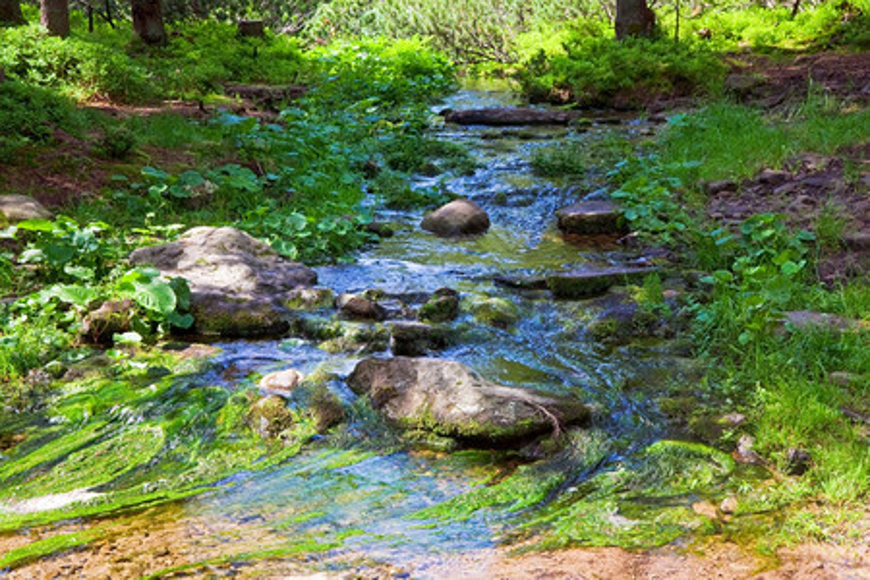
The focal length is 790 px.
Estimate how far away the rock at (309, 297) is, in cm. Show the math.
Opposite edges: (283, 299), (334, 299)
True span ~ 37.2 cm
Span in pixels = 334 - 283 = 51 px
Depth = focal length * true span / span in pixels = 790 * 37.2 / 51 = 576.2 cm
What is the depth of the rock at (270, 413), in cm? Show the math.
Opposite edges: (246, 415), (292, 415)
True span ~ 24.1 cm
Span in pixels = 292 - 246 = 46 px
Depth = focal length * true span / span in pixels = 790 * 24.1 / 46 = 413.9 cm
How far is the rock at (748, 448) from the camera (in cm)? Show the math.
Opposite edges: (733, 456), (761, 456)
True span ~ 13.3 cm
Span in pixels = 761 - 733 = 28 px
Depth = focal length * true span / span in pixels = 790 * 13.3 / 28 = 375.2 cm
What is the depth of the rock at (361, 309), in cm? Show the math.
Opposite edges: (336, 307), (384, 309)
True span ~ 33.9 cm
Span in pixels = sqrt((384 - 336)**2 + (309 - 307)**2) = 48 px
Depth = focal length * true span / span in pixels = 790 * 33.9 / 48 = 557.9 cm
